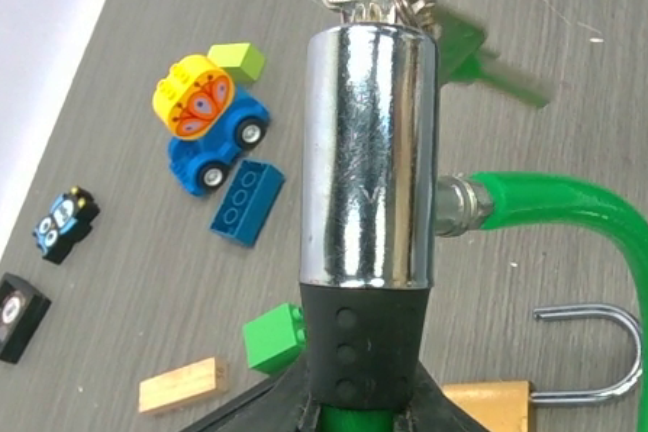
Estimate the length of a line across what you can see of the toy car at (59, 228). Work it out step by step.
Real size: about 7.3 cm
Endpoints: (40, 249), (91, 195)
Apparent size = sqrt((91 - 40)^2 + (249 - 195)^2) = 74 px
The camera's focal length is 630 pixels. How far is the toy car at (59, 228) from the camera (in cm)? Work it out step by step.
Distance = focal length * real size / apparent size = 630 * 7.3 / 74 = 62.1 cm
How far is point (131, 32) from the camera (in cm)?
70.9
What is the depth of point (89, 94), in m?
0.704
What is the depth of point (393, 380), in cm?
9.7
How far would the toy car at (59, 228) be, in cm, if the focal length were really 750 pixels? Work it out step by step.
Distance = focal length * real size / apparent size = 750 * 7.3 / 74 = 74.0 cm
